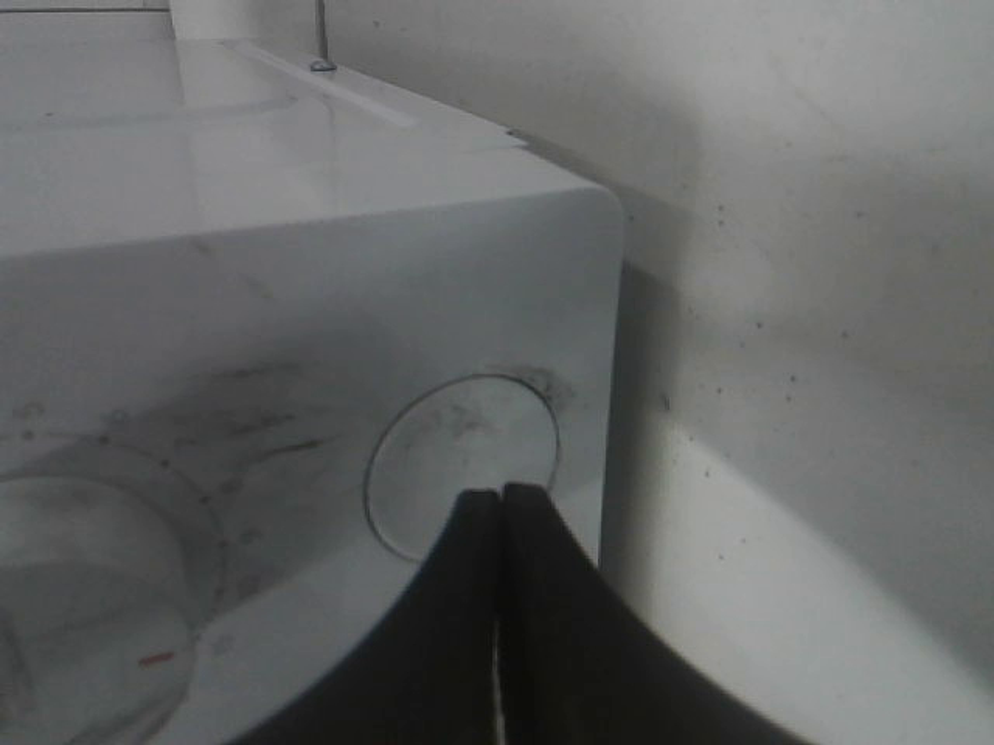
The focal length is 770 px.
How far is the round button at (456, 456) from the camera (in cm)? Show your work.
True size ≈ 3.6 cm
Opposite edges: (363, 509), (550, 405)
Apparent size = √((550 - 363)² + (509 - 405)²) = 214 px
Depth = focal length · true size / apparent size = 770 · 3.6 / 214 = 13.0 cm
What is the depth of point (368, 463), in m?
0.12
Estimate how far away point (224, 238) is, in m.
0.10
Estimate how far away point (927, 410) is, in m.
0.10
